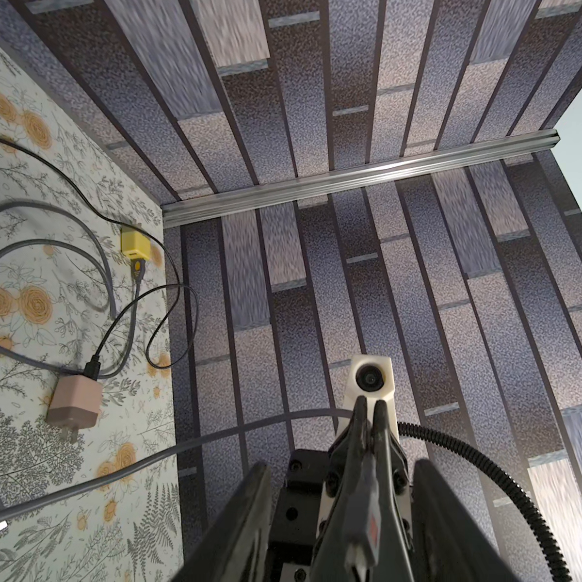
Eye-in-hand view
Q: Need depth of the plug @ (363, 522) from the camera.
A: 8.2 cm.
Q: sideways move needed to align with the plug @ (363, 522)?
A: 0.6 cm to the right.
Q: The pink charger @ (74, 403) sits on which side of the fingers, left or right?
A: Left.
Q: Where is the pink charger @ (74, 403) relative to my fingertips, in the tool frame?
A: 27.2 cm to the left, 16.3 cm down and 18.9 cm forward.
